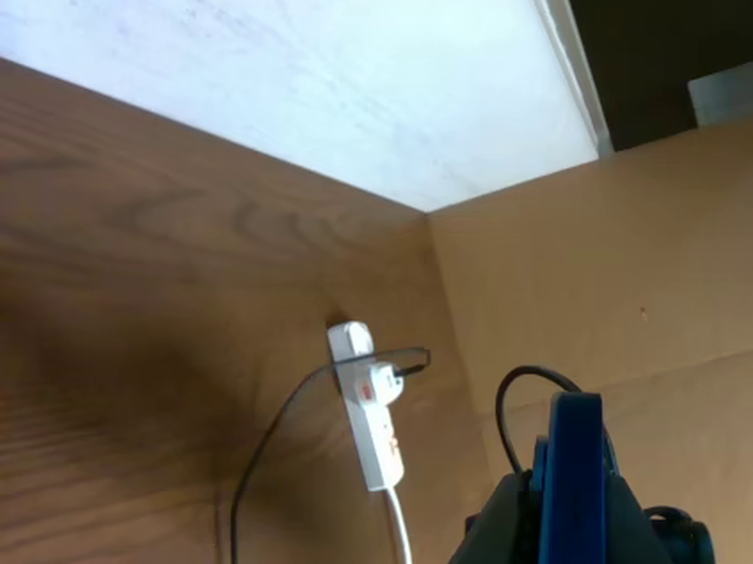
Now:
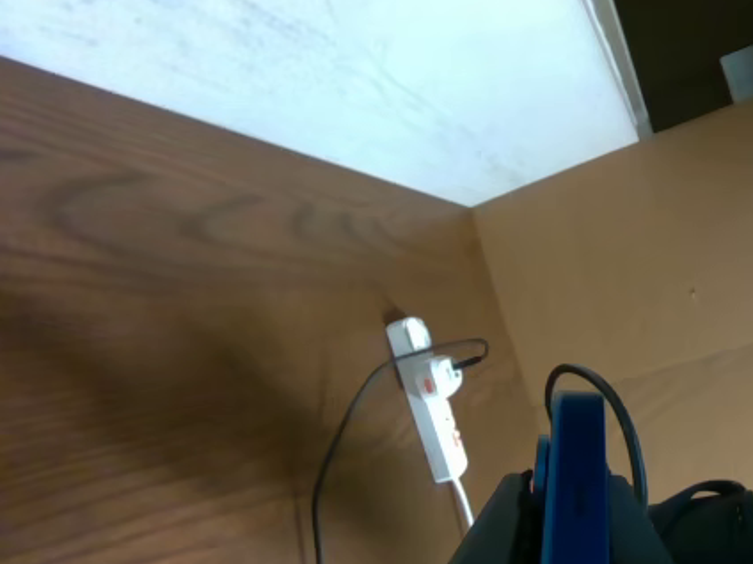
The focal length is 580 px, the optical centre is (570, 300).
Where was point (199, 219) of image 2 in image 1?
[132, 209]
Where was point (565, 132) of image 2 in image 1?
[524, 145]
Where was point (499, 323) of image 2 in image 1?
[449, 331]
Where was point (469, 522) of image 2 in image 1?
[403, 532]
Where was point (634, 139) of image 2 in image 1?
[594, 156]
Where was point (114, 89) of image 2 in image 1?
[45, 69]
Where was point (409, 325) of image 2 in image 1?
[351, 329]
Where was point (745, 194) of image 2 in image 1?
[698, 218]
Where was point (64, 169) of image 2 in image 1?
out of view
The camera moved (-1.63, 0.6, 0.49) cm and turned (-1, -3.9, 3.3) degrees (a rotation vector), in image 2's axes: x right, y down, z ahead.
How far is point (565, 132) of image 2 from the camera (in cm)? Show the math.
Same point in image 1: (524, 145)
Lens distortion: small
Corrected for the turn = (524, 145) rotated by (1, 3.9, -3.3) degrees = (554, 136)
Parallax in x = 554 - 565 = -11 px
Pixels from centre = 554 - 570 = -16 px
Depth = (focal length · move right - pixels from centre · move ahead) / parallax = (580 · (-1.63) - (-16) · 0.49) / (-11) = (-945.4 - (-7.84)) / (-11) = -937.56 / (-11) = 85.2 cm
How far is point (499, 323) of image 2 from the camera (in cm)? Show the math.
Same point in image 1: (449, 331)
Lens distortion: small
Corrected for the turn = (449, 331) rotated by (1, 3.9, -3.3) degrees = (491, 326)
Parallax in x = 491 - 499 = -8 px, too small to triangulate
Depth by eye ≈ 111.0 cm
